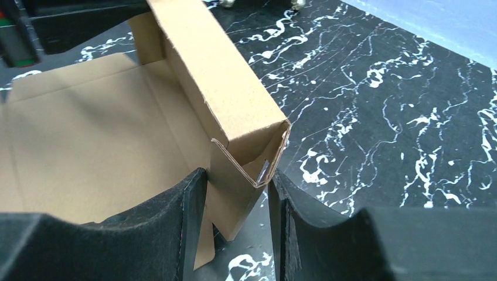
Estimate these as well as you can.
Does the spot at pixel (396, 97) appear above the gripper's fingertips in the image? Yes.
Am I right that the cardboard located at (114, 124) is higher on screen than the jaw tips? Yes.
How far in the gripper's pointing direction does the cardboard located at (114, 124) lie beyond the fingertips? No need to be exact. About 10 cm along the axis.
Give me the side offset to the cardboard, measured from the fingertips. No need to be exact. Looks like 13 cm left.
